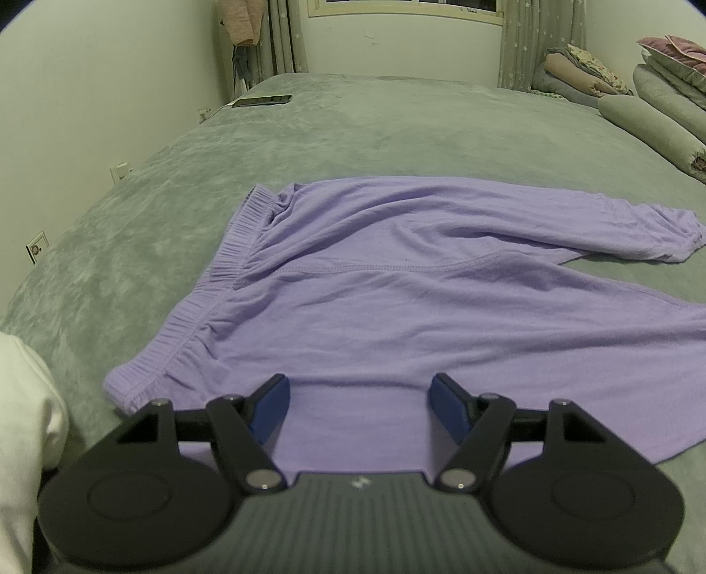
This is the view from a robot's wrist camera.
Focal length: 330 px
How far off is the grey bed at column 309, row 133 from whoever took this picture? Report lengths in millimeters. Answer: It's roughly 481 millimeters from the lens.
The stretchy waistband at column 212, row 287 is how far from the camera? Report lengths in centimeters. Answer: I'd estimate 20.1 centimeters.
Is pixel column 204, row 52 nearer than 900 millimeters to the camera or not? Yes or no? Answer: no
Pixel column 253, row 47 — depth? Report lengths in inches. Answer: Looks like 63.8 inches.
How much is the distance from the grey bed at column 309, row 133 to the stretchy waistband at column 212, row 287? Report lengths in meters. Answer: Looks like 0.387 meters.
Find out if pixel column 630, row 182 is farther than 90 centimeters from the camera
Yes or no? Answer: no
